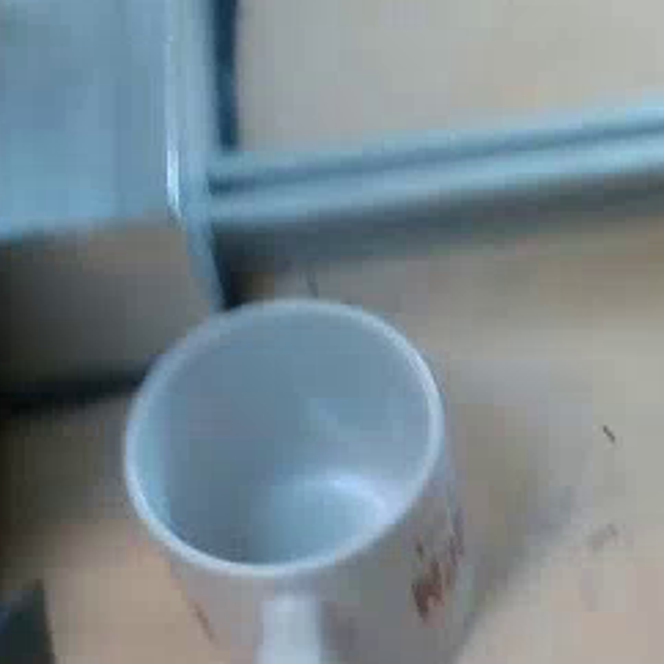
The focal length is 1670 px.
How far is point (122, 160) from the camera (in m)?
0.501
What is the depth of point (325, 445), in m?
0.490
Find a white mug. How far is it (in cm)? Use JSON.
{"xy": [283, 440], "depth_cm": 48.3}
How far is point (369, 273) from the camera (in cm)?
57.0
